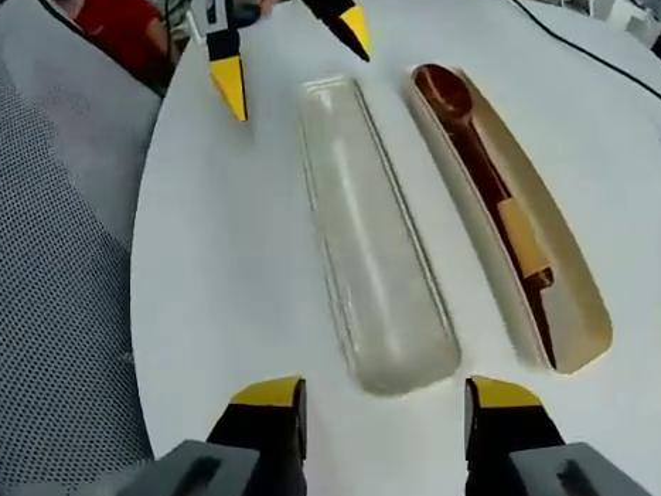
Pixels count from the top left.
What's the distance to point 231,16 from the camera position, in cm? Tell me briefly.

Roughly 15.3 centimetres.

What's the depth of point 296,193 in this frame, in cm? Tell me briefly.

Somewhere near 18.8 centimetres.

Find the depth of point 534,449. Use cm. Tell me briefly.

Point 534,449 sits about 4.9 centimetres away.

